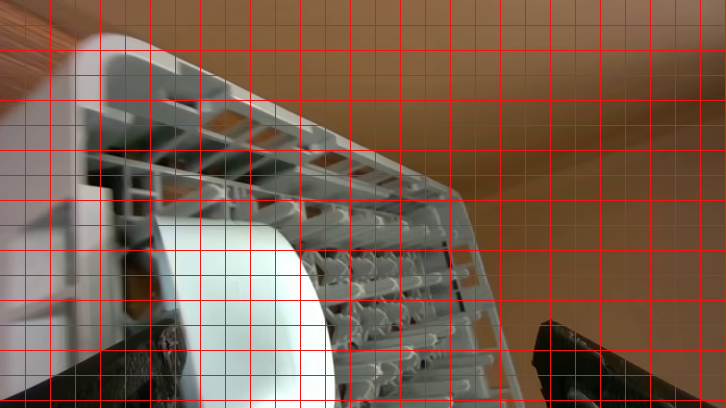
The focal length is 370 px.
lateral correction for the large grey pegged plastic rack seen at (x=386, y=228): right
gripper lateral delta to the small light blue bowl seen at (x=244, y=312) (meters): left by 0.04
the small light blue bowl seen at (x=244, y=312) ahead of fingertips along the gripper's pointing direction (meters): 0.02
